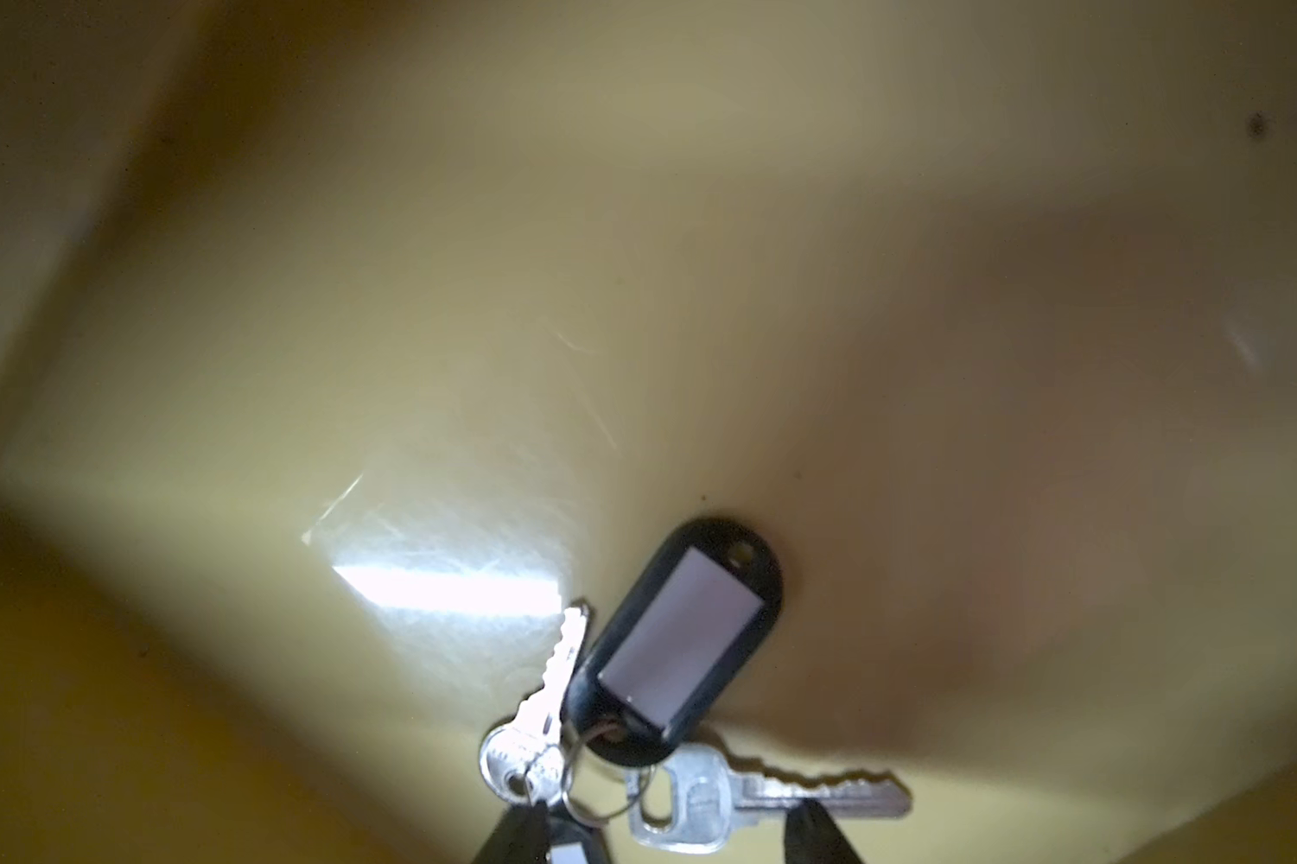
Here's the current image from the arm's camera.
Question: Give your best guess for how wide the black-tagged key at x=699, y=610 is.
Answer: 1 inch

Question: Can you estimate how long the black-tagged key at x=699, y=610 is?
Answer: 2 inches

